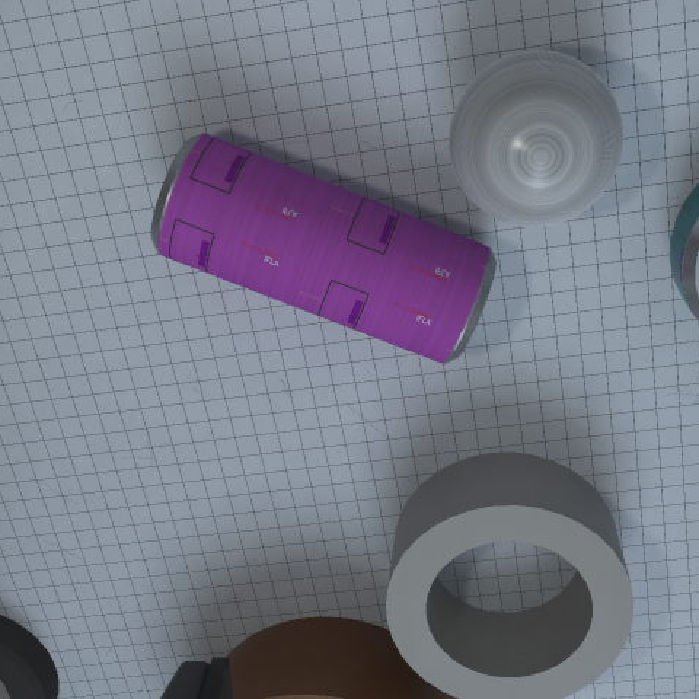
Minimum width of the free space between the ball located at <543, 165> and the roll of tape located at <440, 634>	12.1 cm
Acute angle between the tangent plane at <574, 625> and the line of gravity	0°
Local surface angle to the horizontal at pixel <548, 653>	90°
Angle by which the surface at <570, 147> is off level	20°
